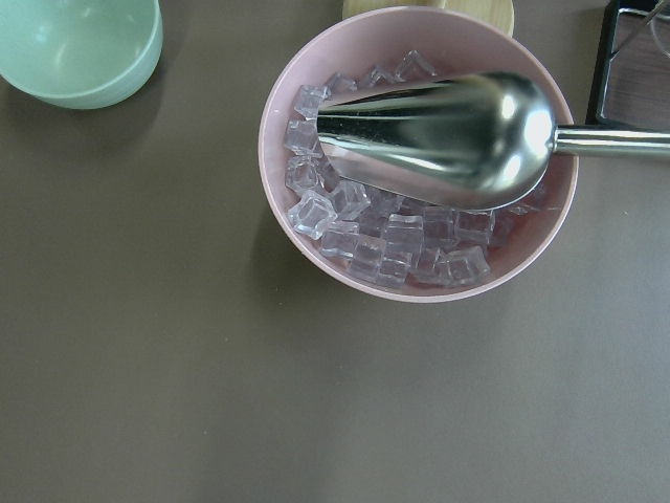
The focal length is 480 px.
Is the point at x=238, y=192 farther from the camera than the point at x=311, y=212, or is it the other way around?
point at x=238, y=192

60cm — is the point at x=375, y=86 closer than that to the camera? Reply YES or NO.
YES

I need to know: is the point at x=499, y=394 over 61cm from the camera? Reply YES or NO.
NO

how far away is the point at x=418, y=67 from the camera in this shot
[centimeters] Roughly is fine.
36

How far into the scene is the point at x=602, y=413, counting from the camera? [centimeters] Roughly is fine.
36

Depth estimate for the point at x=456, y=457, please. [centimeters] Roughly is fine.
35

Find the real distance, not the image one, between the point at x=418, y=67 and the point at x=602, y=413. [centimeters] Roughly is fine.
29

